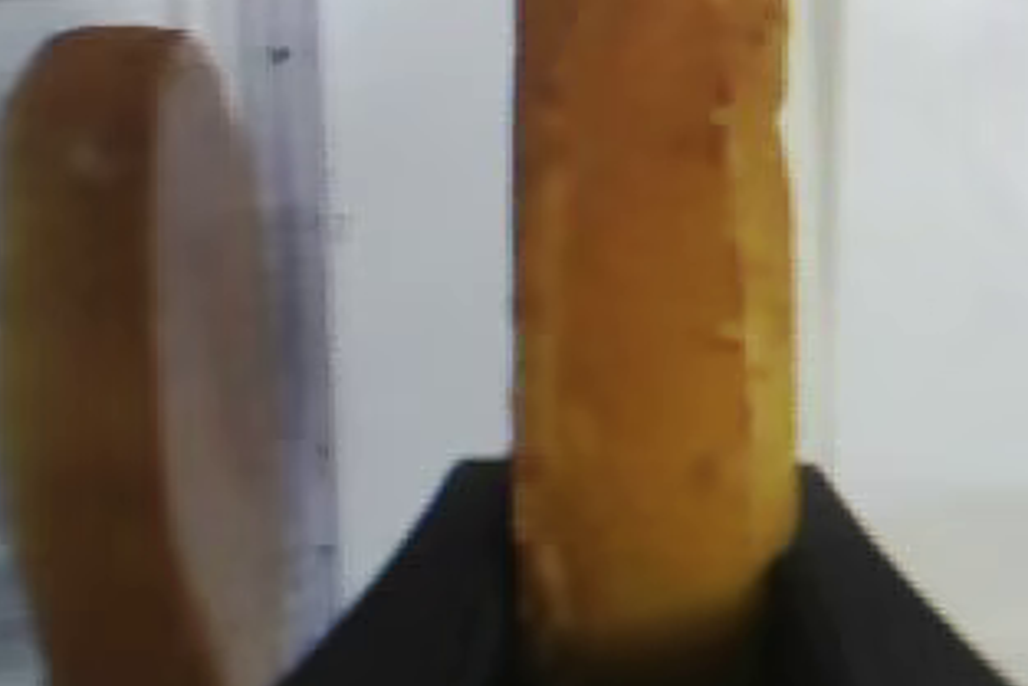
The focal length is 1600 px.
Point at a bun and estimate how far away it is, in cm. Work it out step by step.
Pixel: (655, 287)
Opposite edges: (517, 352), (793, 352)
Apparent span = 793 - 517 = 276 px
Real span ≈ 1.7 cm
Depth = focal length * real span / apparent span = 1600 * 1.7 / 276 = 9.9 cm
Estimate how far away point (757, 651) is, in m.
0.101
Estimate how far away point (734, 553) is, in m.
0.100
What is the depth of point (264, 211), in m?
0.267
